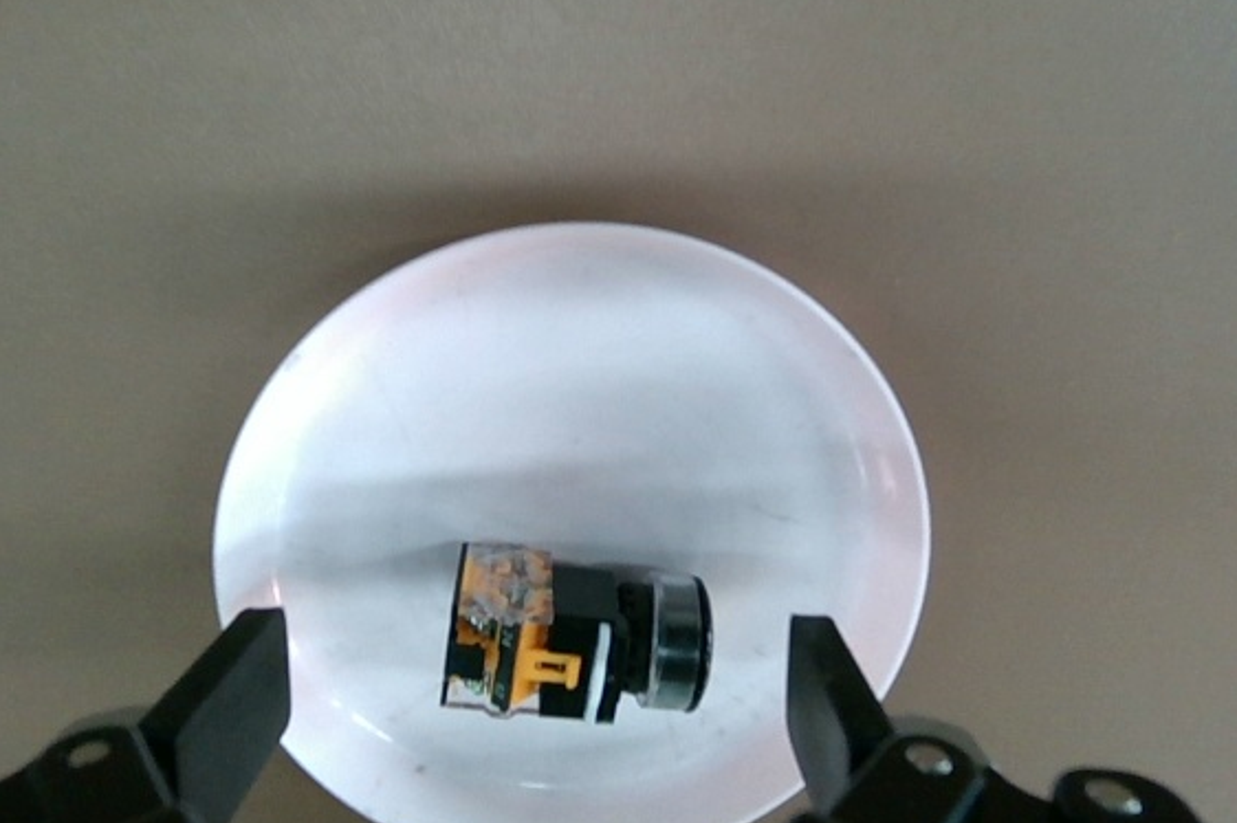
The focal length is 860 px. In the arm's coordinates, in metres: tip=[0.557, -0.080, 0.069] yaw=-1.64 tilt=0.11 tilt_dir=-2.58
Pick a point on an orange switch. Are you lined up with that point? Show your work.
Orange switch: pixel (577, 641)
Where the gripper would land: (542, 490)
Error right in the picture ≈ 0.008 m
Error up in the picture ≈ -0.027 m
Picture right, in the arm's axes = (cos(yaw), sin(yaw)) = (cos(-1.64), sin(-1.64)) = (-0.069, -0.998)
Picture up, in the arm's axes = (-sin(yaw), cos(yaw)) = (0.998, -0.069)
Move = error right × picture right + error up × picture up = 0.008 × (-0.069, -0.998) + (-0.027) × (0.998, -0.069) = (-0.027, -0.006) m
New position = tip + move = (0.557, -0.080) + (-0.027, -0.006) = (0.530, -0.086) m
Length of the move = √((-0.027)² + (-0.006)²) = 0.028 m
Lined up (within 0.02 m)? 0.028 ≥ 0.02, so no
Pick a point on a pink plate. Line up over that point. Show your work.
Pink plate: pixel (577, 390)
Where the gripper would land: (542, 490)
Error right in the picture ≈ 0.010 m
Error up in the picture ≈ 0.029 m
Picture right, in the arm's axes = (cos(yaw), sin(yaw)) = (cos(-1.64), sin(-1.64)) = (-0.069, -0.998)
Picture up, in the arm's axes = (-sin(yaw), cos(yaw)) = (0.998, -0.069)
Move = error right × picture right + error up × picture up = 0.010 × (-0.069, -0.998) + 0.029 × (0.998, -0.069) = (0.028, -0.012) m
New position = tip + move = (0.557, -0.080) + (0.028, -0.012) = (0.585, -0.092) m
Length of the move = √(0.028² + (-0.012)²) = 0.030 m
Lined up before moving (within 0.02 m)? 0.030 ≥ 0.02, so no
